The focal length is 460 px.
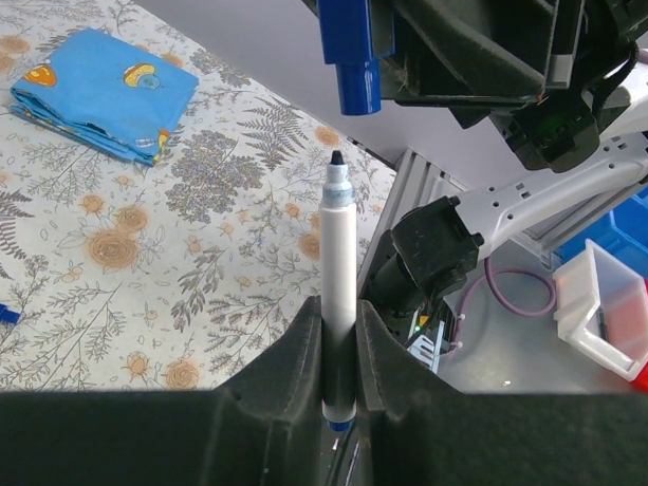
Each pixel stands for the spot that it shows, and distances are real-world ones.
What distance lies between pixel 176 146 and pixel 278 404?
530 mm

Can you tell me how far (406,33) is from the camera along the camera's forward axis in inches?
4.54

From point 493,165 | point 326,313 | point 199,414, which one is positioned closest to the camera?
point 199,414

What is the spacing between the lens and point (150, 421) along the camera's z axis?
34 mm

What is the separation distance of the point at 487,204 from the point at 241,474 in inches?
16.90

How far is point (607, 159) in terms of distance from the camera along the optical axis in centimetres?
41.8

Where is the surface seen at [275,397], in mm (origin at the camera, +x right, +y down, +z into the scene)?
(-8, 25, 73)

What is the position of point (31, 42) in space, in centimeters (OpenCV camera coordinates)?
(-34.1, -23.3, 54.8)

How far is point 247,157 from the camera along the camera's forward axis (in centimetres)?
59.2

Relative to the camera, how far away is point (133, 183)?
49.5 centimetres

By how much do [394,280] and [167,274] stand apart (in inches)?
9.28

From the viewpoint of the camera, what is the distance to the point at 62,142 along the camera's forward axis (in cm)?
48.8

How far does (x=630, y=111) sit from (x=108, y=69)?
0.539m

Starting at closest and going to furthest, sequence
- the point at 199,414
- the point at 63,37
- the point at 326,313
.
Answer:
the point at 199,414 < the point at 326,313 < the point at 63,37

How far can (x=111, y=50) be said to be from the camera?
57.2 cm

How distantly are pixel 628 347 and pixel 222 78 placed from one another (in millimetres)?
711

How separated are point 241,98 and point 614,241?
2.019 ft

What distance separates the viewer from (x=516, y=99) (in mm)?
139

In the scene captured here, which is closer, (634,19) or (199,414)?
(199,414)

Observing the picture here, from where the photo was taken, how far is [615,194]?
2.197 feet

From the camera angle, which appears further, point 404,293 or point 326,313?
point 404,293

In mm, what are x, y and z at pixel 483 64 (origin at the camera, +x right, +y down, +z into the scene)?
(42, -47, 117)

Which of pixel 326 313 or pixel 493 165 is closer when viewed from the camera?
pixel 326 313
